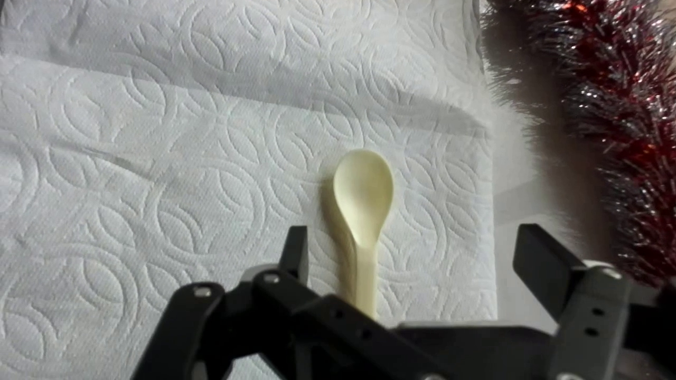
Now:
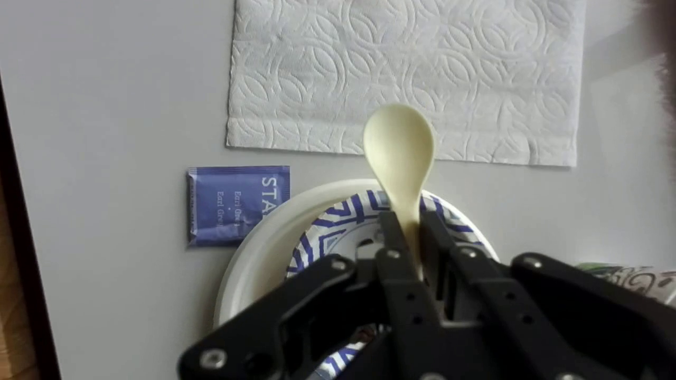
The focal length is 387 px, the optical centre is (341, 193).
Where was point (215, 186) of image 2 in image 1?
out of view
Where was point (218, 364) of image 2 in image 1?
on the gripper
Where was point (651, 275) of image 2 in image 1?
out of view
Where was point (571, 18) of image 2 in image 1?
[476, 225]
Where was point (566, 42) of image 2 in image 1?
[473, 257]
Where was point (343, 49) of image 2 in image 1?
[140, 263]
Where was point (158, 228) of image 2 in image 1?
out of view
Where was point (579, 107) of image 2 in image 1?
hidden
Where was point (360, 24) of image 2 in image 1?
[176, 223]
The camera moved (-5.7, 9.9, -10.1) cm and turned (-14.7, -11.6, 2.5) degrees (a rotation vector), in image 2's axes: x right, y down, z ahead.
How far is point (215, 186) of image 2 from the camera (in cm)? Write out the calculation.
Match in image 1: out of view, so can't triangulate
Depth ≈ 29.4 cm
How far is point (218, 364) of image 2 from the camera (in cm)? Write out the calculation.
Match in image 1: it moves with the camera, so can't triangulate
Depth ≈ 8.3 cm
